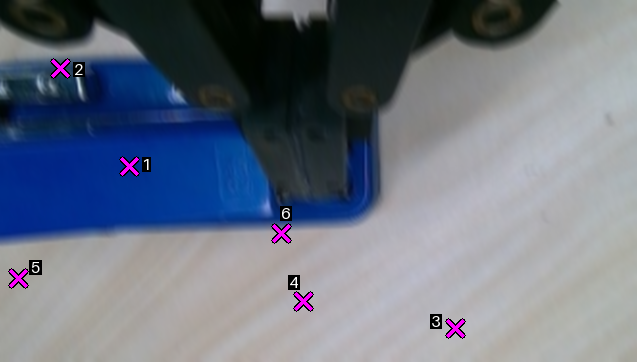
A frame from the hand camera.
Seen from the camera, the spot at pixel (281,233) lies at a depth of 15 centimetres.
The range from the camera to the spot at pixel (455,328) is 14 centimetres.
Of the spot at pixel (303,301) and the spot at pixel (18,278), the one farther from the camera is the spot at pixel (18,278).
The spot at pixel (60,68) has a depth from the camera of 13 centimetres.
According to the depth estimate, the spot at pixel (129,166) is 11 centimetres from the camera.
